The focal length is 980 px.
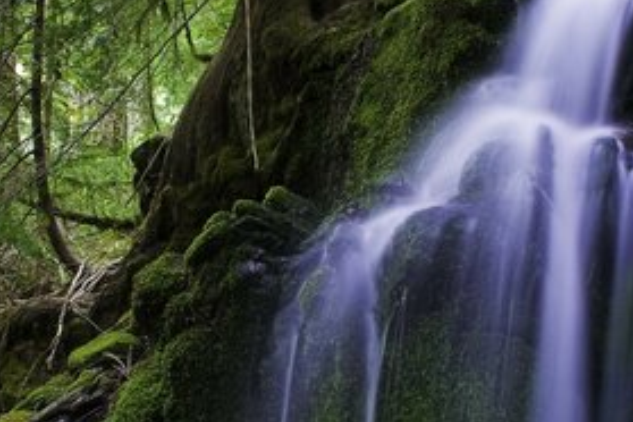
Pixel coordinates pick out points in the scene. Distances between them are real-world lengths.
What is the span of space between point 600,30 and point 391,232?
5.51 feet

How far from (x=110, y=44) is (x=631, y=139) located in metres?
2.68

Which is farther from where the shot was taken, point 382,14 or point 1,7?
point 382,14

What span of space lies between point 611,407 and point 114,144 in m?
6.08

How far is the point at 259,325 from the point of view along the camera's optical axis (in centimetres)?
503

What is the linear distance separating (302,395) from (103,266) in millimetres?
3434

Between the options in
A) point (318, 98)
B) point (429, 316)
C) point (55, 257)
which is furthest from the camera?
point (55, 257)

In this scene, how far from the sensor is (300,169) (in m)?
6.32

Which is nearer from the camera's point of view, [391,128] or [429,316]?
[429,316]

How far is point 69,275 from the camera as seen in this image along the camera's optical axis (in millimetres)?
7912

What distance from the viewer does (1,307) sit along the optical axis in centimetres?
788

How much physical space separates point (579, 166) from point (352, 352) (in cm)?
139

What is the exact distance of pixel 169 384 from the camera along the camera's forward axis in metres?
5.00

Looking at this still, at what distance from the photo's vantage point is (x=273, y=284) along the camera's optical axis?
509cm

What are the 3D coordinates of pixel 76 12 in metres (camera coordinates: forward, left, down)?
(5.12, 1.22, -1.00)

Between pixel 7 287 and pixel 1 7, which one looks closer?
pixel 1 7

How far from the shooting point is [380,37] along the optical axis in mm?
6347

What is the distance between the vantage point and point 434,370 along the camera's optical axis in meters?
4.36

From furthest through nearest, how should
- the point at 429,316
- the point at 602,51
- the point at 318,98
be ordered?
the point at 318,98
the point at 602,51
the point at 429,316

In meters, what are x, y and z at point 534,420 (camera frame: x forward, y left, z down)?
(4.16, -0.94, 0.90)

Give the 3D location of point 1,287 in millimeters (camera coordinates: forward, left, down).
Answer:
(8176, 2616, 635)

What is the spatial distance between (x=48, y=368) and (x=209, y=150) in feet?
6.31

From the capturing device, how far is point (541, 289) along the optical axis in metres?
4.34
